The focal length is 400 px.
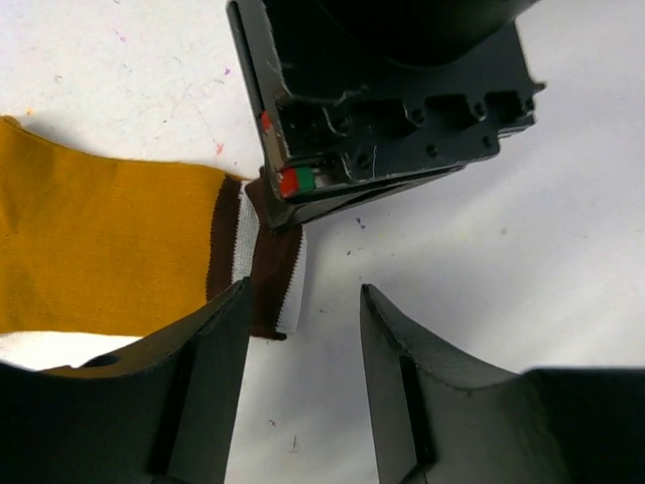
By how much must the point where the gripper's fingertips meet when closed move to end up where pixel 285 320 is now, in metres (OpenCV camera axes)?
(-0.011, 0.017, 0.034)

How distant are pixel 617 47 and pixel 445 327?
0.625 feet

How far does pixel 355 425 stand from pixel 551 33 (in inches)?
9.38

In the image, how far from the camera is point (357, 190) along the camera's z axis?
0.099 meters

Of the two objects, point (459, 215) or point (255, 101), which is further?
point (459, 215)

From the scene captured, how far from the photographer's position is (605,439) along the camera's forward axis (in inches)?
1.19

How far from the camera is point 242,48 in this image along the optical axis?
9.1cm

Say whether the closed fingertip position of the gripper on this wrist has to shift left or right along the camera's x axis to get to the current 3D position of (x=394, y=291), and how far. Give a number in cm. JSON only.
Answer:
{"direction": "right", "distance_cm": 4.2}

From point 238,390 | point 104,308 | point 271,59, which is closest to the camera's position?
point 271,59

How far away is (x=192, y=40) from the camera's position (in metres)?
0.203

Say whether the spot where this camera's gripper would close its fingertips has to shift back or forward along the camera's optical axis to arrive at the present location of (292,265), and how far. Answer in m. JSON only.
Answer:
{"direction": "forward", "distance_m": 0.036}

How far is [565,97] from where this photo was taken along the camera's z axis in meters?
0.217

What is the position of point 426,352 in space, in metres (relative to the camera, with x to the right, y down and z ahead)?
(0.022, 0.023, 0.084)

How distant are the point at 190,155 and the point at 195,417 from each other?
142 mm

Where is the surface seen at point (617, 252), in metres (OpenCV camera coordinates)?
(0.158, 0.004, 0.208)

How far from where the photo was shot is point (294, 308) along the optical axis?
18.6 cm

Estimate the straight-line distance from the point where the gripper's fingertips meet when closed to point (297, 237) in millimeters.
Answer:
42

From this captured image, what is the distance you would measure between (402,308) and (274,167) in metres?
0.129

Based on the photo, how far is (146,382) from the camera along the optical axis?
0.062 m

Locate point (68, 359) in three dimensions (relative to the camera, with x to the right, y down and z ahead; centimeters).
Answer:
(-11.5, 5.2, 17.7)

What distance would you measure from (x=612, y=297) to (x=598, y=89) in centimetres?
11.7

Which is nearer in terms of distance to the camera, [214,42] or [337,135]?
[337,135]

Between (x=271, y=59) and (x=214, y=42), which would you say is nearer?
(x=271, y=59)

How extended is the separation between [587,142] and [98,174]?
255 millimetres

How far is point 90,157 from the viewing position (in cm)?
18.7

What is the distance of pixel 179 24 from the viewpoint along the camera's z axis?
20.3cm

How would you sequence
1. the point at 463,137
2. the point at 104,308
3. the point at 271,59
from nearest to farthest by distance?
the point at 271,59
the point at 463,137
the point at 104,308
